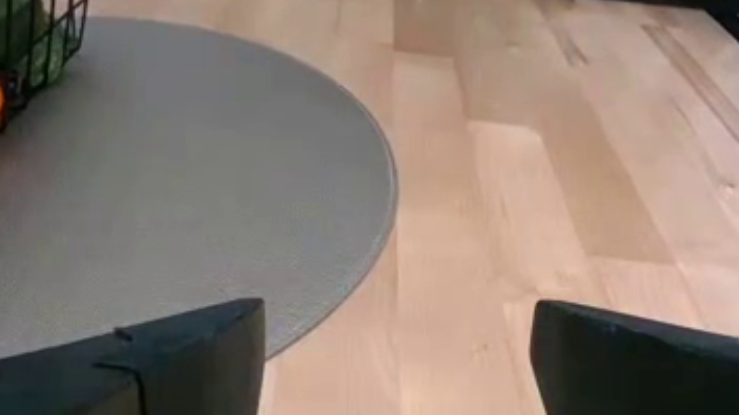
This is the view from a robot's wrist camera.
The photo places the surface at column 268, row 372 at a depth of 27.2 cm.
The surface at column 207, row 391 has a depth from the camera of 8.0 cm.
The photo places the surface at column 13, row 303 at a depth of 28.3 cm.
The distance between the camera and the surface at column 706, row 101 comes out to 57.1 cm.
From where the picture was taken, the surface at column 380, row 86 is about 51.0 cm away.
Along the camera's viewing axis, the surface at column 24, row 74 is 40.6 cm out.
